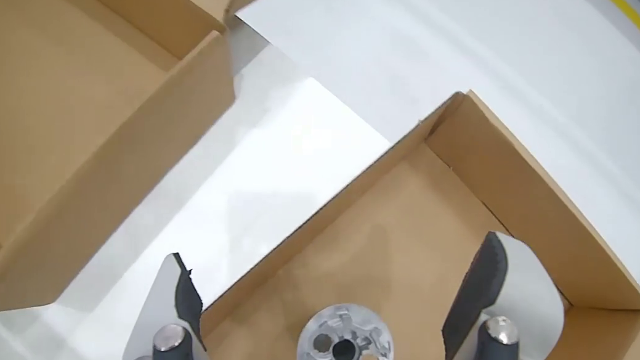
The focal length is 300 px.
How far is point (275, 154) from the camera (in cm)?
24.7
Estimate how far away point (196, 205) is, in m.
0.231
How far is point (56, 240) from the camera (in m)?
0.164
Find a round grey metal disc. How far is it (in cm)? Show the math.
Pixel: (344, 349)
Endpoints: (297, 355), (393, 355)
Apparent size = 393 - 297 = 96 px
Physical size ~ 5.6 cm
Distance = focal length * physical size / apparent size = 300 * 5.6 / 96 = 17.5 cm
